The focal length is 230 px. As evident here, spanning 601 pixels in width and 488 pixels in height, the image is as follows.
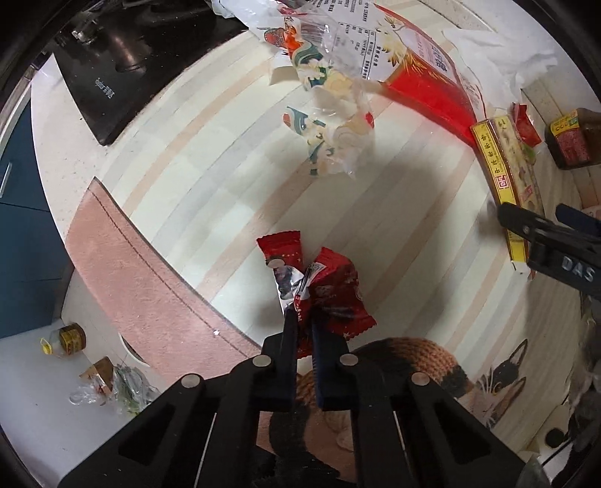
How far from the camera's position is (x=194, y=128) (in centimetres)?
13.9

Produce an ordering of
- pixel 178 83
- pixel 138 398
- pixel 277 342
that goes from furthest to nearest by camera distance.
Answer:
1. pixel 138 398
2. pixel 178 83
3. pixel 277 342

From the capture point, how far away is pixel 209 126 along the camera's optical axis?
14.0 centimetres

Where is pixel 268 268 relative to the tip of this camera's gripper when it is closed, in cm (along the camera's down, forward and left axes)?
(-2.6, 1.5, 2.1)

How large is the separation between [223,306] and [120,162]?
0.475 ft

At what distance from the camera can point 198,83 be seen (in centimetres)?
13.7

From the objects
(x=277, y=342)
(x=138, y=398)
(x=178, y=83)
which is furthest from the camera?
(x=138, y=398)

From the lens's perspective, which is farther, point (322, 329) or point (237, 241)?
point (237, 241)

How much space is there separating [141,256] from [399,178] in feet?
0.637

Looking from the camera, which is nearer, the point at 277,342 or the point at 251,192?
the point at 277,342

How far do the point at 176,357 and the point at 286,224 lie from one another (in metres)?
0.132

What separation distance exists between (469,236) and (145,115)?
0.922 feet

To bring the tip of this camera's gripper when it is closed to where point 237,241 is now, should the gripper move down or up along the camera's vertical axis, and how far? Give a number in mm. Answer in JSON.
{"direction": "up", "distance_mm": 44}

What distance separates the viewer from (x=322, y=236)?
142 mm

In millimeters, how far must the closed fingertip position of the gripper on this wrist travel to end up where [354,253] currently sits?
51

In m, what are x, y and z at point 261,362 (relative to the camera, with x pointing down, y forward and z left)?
(0.037, 0.073, 0.014)

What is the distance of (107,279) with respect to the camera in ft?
0.458

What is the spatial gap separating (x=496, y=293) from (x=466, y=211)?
0.083 m

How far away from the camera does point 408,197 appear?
0.465 feet

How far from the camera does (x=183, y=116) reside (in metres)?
0.136

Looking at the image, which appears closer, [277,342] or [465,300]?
[277,342]

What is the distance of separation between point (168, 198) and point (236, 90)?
0.097 meters

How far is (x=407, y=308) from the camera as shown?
5.76 inches

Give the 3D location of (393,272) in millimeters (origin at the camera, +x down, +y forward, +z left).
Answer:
(11, 145, -61)

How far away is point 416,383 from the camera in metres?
0.061

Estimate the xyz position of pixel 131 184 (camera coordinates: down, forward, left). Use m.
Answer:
(-0.053, 0.131, 0.128)

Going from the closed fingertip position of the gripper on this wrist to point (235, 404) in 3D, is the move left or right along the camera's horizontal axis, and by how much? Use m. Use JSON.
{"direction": "left", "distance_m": 0.019}
